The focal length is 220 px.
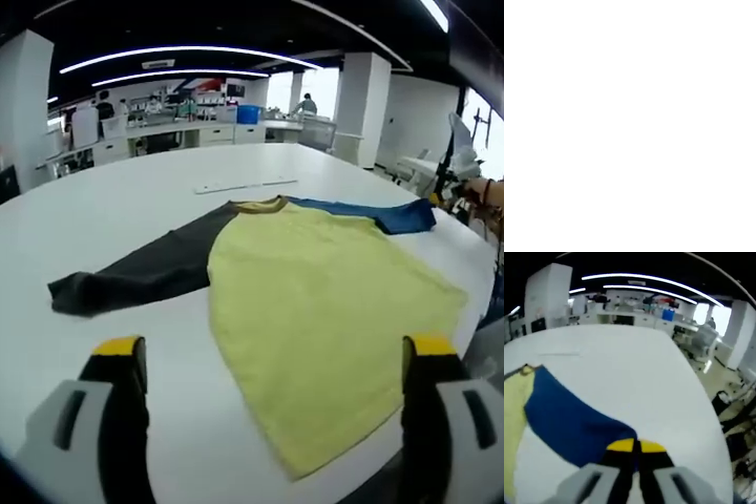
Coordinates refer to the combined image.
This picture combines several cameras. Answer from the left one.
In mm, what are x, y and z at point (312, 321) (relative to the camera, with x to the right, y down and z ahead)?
(65, 77, 230)

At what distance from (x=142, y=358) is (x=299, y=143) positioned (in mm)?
3012

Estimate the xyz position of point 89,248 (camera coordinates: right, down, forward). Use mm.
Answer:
(-300, -5, 325)

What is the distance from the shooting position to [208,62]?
4435 mm

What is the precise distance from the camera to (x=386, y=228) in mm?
396

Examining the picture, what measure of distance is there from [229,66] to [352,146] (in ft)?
14.97

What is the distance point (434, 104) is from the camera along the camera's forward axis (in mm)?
2538

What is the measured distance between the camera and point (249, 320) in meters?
0.23

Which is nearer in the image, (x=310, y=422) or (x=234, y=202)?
(x=310, y=422)

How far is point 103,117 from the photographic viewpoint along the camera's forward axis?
2782 millimetres

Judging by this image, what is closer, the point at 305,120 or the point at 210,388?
the point at 210,388

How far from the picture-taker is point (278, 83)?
5.25m

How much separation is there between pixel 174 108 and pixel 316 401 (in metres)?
6.09

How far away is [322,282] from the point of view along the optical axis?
0.921ft

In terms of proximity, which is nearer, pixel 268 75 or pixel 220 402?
pixel 220 402

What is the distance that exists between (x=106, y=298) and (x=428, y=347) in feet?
1.01

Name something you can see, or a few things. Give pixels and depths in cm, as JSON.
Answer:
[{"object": "thin white strip", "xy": [241, 186], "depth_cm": 55.4}, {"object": "white table", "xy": [115, 210], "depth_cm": 44.0}]

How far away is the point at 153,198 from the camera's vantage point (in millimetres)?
486
